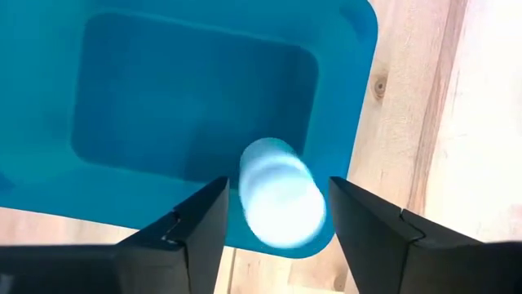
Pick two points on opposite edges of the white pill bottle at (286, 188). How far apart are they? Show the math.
Actual span ≈ 3.1 cm
Edge pixels: (243, 212), (311, 175)
Span in pixels = √((311 - 243)² + (212 - 175)²) = 77 px
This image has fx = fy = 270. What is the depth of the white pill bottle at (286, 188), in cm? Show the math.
Depth = focal length × actual span / span in pixels = 270 × 3.1 / 77 = 10.9 cm
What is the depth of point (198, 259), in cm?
6.8
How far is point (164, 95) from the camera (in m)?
0.19
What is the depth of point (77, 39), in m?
0.18
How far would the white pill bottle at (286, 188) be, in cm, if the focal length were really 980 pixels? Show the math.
Depth = focal length × actual span / span in pixels = 980 × 3.1 / 77 = 39.5 cm
